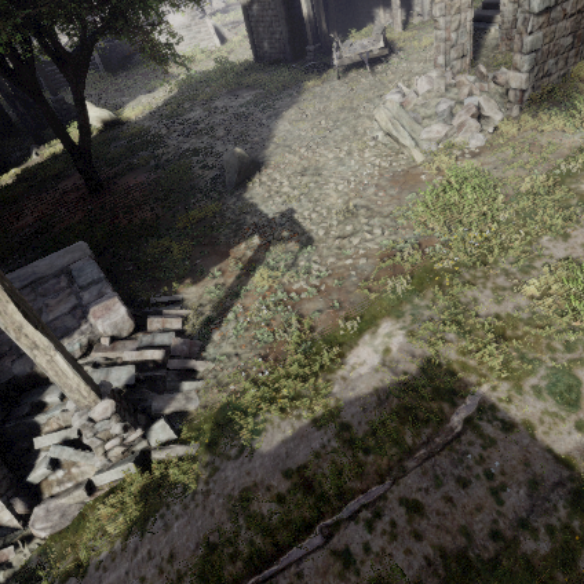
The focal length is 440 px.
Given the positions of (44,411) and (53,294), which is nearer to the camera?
(44,411)

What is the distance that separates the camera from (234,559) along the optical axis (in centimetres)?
552

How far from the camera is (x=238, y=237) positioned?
10716 millimetres

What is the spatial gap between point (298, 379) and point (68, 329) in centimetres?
430

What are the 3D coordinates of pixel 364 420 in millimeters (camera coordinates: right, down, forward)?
(1047, 1817, 6194)

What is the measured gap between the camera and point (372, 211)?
9.78 m

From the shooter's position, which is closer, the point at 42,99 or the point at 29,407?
the point at 29,407

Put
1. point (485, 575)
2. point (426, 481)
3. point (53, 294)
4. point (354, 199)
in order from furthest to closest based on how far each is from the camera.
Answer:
point (354, 199), point (53, 294), point (426, 481), point (485, 575)

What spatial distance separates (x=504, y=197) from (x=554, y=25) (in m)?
5.15

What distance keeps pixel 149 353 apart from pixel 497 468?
5.81 m

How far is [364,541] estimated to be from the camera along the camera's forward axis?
16.9 ft

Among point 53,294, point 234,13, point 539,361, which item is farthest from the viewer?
point 234,13

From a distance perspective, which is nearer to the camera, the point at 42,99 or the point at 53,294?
the point at 53,294

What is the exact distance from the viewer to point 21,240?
14414mm

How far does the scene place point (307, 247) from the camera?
31.1 ft

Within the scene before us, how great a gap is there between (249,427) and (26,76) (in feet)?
40.5

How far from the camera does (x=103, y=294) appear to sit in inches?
352

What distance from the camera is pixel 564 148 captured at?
914 cm

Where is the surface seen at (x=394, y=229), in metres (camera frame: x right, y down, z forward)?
(2.19, -1.33, 9.10)

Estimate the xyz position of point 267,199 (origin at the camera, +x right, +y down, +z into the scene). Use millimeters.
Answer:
(-577, -2441, 11614)

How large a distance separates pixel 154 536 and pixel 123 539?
1.48ft

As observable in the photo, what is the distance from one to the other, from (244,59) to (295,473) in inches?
1085

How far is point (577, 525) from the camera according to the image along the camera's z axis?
452 centimetres
